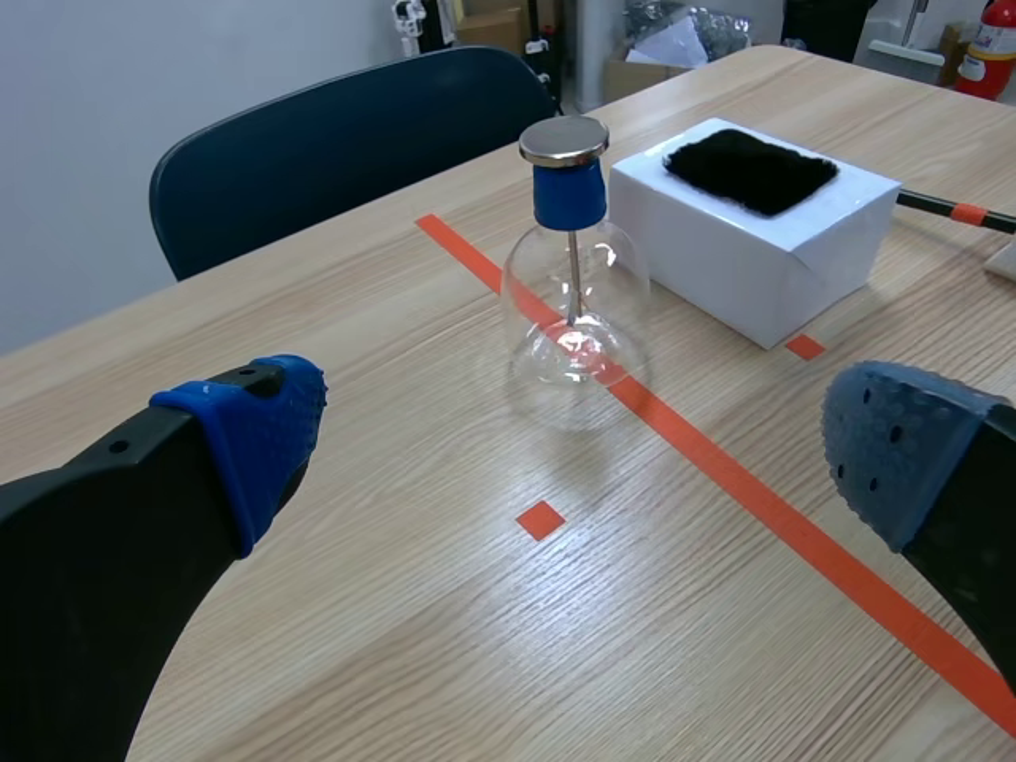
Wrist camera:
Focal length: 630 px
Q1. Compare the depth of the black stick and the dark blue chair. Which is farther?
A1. The dark blue chair

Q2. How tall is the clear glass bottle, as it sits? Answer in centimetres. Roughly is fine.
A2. 15 centimeters

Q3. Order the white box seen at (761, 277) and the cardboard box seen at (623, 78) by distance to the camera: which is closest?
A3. The white box

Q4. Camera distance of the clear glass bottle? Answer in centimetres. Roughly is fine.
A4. 36 centimeters

